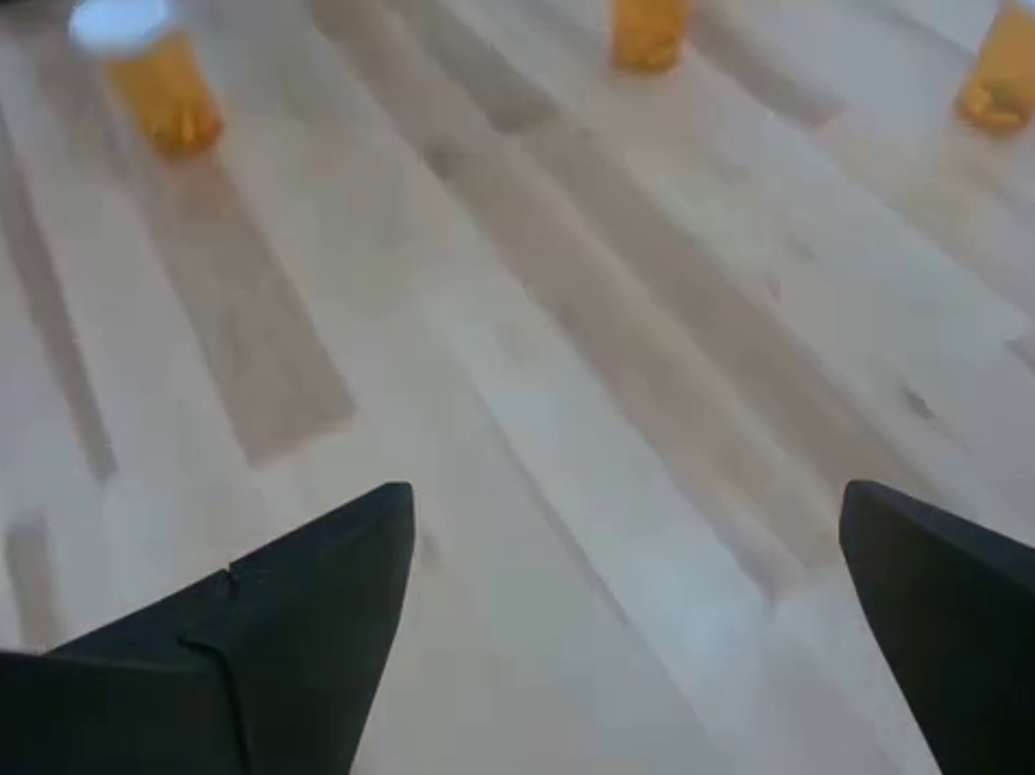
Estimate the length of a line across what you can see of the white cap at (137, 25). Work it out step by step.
Physical size ~ 4.6 cm
Endpoints: (70, 25), (177, 25)
Size in pixels = 177 - 70 = 107 px
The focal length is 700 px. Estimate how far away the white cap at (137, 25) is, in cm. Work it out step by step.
Depth = focal length * physical size / size in pixels = 700 * 4.6 / 107 = 30.1 cm
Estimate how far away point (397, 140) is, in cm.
37.3
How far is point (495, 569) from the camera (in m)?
0.250
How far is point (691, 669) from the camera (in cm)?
23.1
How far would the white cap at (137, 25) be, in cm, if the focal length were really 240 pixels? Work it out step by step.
Depth = focal length * physical size / size in pixels = 240 * 4.6 / 107 = 10.3 cm
